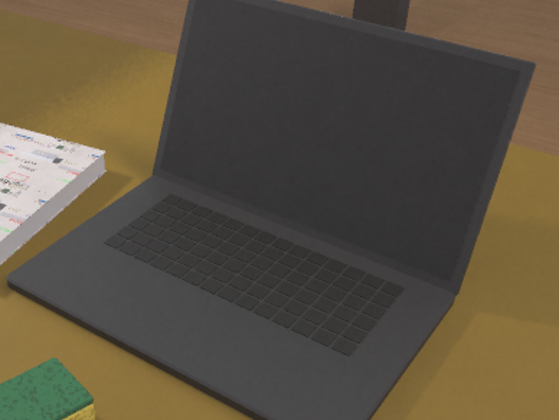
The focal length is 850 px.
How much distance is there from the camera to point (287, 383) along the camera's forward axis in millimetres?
678

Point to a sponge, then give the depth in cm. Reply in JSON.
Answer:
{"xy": [26, 419], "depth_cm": 59.0}

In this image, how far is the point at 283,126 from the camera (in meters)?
0.846

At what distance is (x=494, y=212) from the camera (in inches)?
36.81

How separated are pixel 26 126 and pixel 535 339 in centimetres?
62.5

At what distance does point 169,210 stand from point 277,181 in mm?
115

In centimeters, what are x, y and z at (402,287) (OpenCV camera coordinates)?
(11.0, 7.0, 79.2)

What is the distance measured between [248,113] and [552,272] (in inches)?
12.94

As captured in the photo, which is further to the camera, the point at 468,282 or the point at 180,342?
the point at 468,282

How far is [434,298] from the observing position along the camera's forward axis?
2.578ft

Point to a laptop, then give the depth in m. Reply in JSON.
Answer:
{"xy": [294, 212], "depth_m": 0.853}

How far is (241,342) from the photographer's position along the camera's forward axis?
712 millimetres

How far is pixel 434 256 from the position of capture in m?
0.797

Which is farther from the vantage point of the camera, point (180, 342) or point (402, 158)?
point (402, 158)

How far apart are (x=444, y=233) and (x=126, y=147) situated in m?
0.397

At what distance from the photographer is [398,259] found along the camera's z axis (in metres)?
0.812

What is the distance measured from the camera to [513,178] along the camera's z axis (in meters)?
0.999

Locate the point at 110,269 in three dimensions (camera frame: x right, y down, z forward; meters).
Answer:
(-0.158, 0.055, 0.779)
